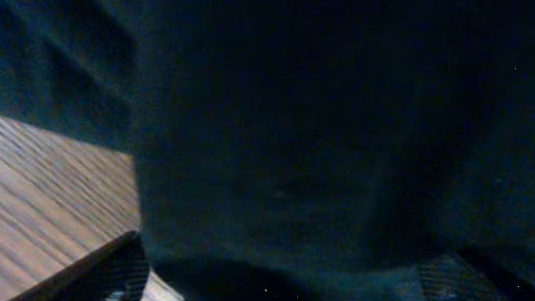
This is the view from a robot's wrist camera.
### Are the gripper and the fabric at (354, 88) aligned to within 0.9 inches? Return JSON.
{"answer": false}

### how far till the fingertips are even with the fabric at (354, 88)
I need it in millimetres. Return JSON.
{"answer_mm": 14}

